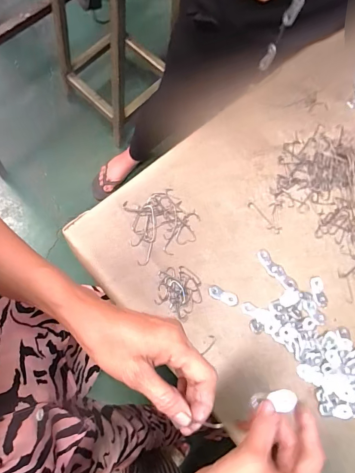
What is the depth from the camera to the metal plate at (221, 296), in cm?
43.9
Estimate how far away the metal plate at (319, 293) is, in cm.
44.5
